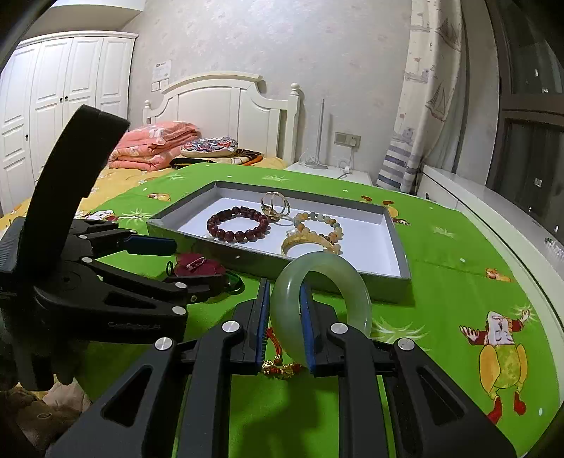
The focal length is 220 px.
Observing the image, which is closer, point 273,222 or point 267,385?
point 267,385

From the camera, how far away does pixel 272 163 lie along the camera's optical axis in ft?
4.397

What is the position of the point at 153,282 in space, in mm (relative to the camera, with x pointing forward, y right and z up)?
(108, -75, -29)

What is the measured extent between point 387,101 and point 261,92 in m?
0.881

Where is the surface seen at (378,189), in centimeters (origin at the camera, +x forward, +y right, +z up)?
(50.3, 23.7, 10.9)

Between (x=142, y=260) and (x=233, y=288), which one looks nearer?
(x=233, y=288)

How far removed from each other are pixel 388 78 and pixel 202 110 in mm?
1404

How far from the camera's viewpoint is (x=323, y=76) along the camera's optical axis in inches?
45.49

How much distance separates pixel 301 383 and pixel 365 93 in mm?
1520

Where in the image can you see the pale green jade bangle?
[319, 302]

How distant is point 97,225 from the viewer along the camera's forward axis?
0.142 metres

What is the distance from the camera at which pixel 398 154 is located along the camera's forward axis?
0.989m

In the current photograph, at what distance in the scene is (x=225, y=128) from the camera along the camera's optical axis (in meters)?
1.493

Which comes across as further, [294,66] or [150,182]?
[294,66]

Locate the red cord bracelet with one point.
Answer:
(280, 366)

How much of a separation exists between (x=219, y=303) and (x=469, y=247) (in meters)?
0.408

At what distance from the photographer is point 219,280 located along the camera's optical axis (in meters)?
0.159

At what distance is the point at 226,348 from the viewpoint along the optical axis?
0.066 meters

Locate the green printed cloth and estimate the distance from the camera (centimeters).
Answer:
[440,282], 20.9 centimeters

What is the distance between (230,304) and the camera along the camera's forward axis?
0.177 m
